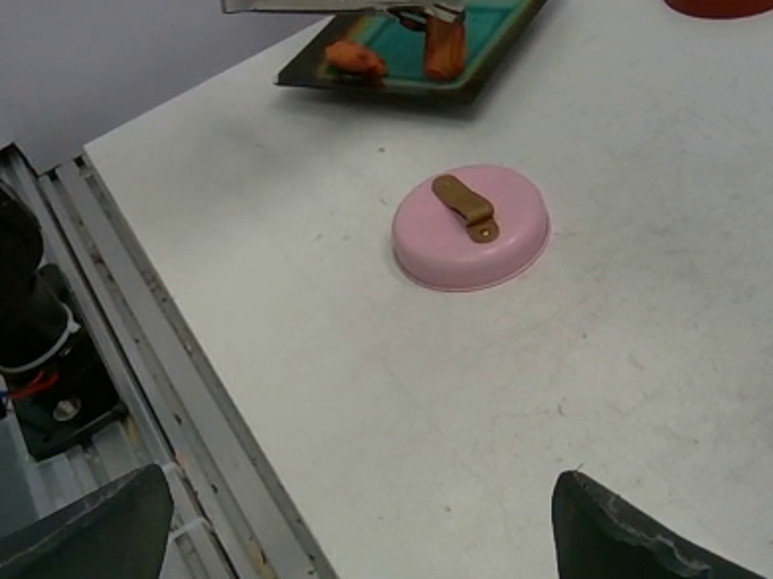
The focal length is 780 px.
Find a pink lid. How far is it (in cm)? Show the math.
Pixel: (437, 251)
Edge pixels: (394, 229), (548, 229)
Span in pixels = 548 - 394 = 154 px
True span ≈ 10.5 cm
Distance from the camera = focal length * true span / span in pixels = 780 * 10.5 / 154 = 53.2 cm
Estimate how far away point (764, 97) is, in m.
0.563
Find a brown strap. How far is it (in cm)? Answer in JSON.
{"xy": [451, 190], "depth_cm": 53.9}
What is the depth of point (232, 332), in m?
0.547
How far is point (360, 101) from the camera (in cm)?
69.1
